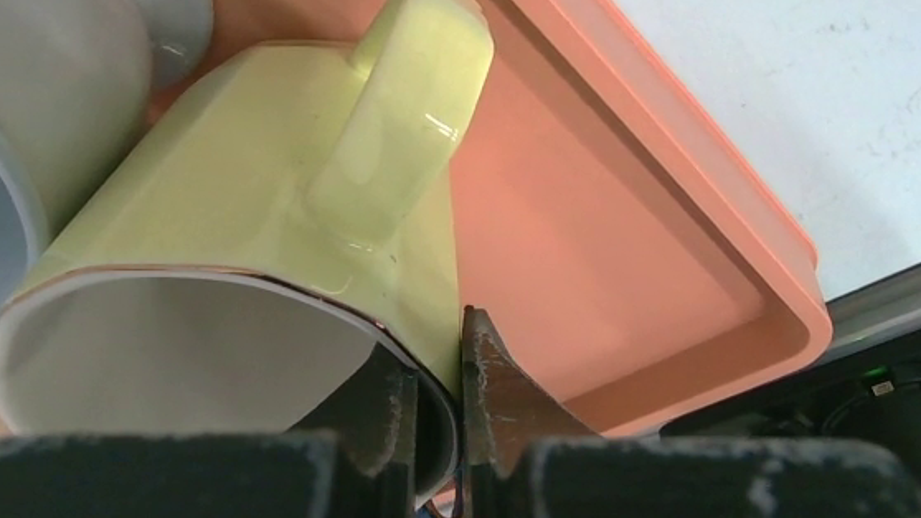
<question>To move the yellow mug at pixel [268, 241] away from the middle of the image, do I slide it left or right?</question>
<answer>left</answer>
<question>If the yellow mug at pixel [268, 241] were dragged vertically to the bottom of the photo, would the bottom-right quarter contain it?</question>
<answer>no</answer>
